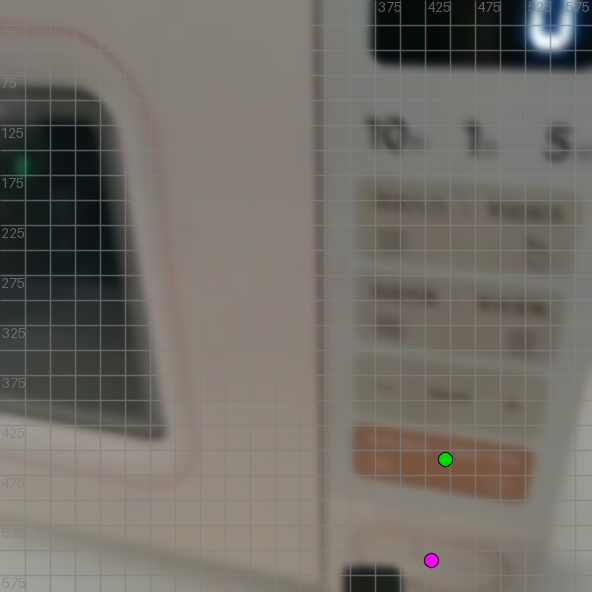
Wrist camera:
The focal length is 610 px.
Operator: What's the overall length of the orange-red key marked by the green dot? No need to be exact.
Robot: 6 centimeters
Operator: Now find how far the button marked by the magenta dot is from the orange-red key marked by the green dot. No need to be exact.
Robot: 5 centimeters
